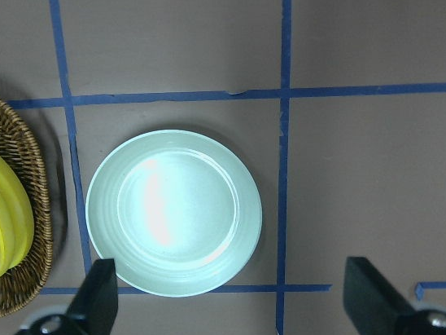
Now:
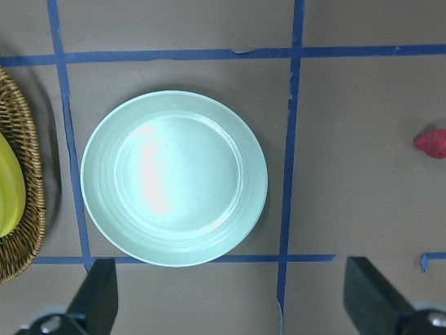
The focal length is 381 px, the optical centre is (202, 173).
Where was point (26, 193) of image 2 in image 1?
[34, 226]
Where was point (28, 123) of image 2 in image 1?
[37, 161]
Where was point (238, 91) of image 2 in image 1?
[233, 129]
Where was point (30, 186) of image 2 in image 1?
[38, 219]
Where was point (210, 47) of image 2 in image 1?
[205, 90]
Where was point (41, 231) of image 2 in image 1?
[48, 262]
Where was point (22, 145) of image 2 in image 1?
[31, 181]
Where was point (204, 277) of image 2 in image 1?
[204, 307]
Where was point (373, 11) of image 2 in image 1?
[356, 55]
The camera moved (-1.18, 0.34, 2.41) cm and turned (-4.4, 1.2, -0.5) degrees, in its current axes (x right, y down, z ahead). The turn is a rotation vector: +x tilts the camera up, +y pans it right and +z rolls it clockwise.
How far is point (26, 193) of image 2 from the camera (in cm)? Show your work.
Same point in image 1: (34, 226)
Lens distortion: small
Without the rotation = (34, 226) rotated by (4.4, -1.2, 0.5) degrees = (25, 195)
Disparity in y = 195 - 193 = 2 px, too small to triangulate
Estimated depth ≈ 41.5 cm
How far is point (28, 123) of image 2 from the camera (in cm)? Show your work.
Same point in image 1: (37, 161)
Lens distortion: small
Without the rotation = (37, 161) rotated by (4.4, -1.2, 0.5) degrees = (27, 130)
Disparity in y = 130 - 123 = 7 px, too small to triangulate
Estimated depth ≈ 36.8 cm
